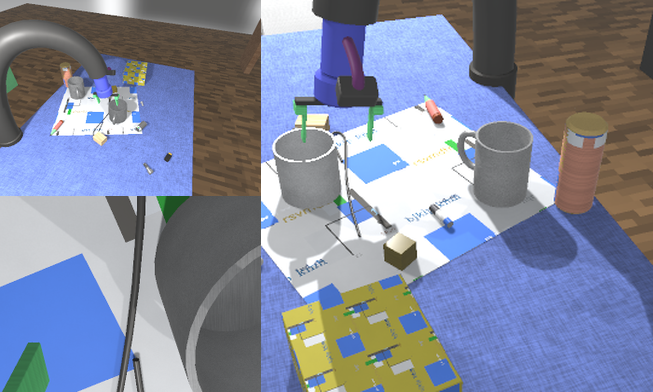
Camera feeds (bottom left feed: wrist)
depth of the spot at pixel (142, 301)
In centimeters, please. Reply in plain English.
Measured from the camera, the spot at pixel (142, 301) is 20 centimeters away.
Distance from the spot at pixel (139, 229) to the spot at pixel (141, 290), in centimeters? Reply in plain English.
From the spot at pixel (141, 290) to the spot at pixel (139, 229) it is 3 centimeters.
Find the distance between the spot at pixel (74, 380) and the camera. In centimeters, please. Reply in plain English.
Seen from the camera, the spot at pixel (74, 380) lies at a depth of 21 centimeters.
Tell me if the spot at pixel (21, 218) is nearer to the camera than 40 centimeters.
yep
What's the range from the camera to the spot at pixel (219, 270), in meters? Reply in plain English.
The z-distance from the camera to the spot at pixel (219, 270) is 0.11 meters.
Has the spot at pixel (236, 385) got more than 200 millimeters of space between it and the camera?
nope
